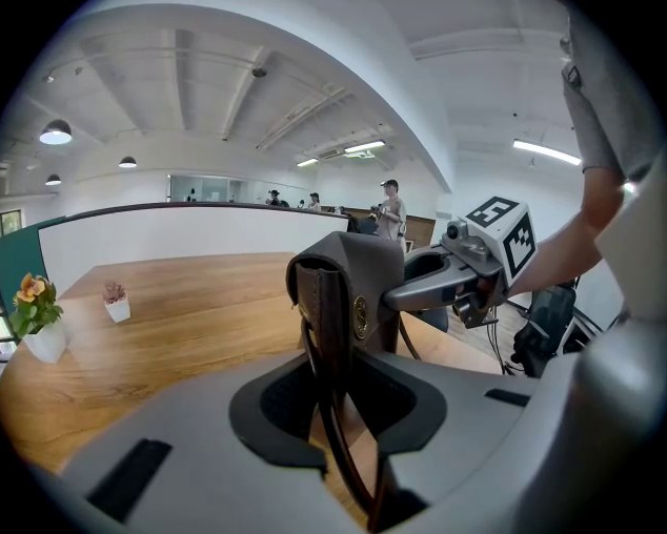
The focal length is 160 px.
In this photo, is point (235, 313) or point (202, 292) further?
point (202, 292)

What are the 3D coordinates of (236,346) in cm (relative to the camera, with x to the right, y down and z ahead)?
(-16.8, 13.8, 23.3)

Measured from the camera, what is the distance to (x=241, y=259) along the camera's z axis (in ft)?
2.161

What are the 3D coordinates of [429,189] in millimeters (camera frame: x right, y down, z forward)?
(2523, -2029, 3556)

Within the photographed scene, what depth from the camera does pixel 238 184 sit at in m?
4.826

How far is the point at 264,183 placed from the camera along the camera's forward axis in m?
5.181

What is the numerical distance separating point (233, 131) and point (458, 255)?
249.85 inches

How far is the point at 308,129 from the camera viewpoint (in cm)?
363.7

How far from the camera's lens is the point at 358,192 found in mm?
5014

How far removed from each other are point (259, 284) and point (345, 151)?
451.8cm

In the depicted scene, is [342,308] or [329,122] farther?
[329,122]

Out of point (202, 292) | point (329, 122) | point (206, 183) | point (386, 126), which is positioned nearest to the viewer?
point (202, 292)

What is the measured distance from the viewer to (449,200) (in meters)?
3.144

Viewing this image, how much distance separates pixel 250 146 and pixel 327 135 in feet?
9.624

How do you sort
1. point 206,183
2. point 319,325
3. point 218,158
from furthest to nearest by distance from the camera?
point 206,183
point 218,158
point 319,325

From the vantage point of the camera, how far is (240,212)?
0.666 meters

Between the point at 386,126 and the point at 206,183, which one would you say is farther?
the point at 206,183

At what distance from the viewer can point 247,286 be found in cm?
44.0

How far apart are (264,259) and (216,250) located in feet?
0.795

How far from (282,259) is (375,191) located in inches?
188.63

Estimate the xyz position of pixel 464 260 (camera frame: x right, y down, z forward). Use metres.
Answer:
(0.153, -0.008, 0.155)

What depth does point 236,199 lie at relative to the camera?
497.5 cm

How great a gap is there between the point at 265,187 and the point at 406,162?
4.806 meters
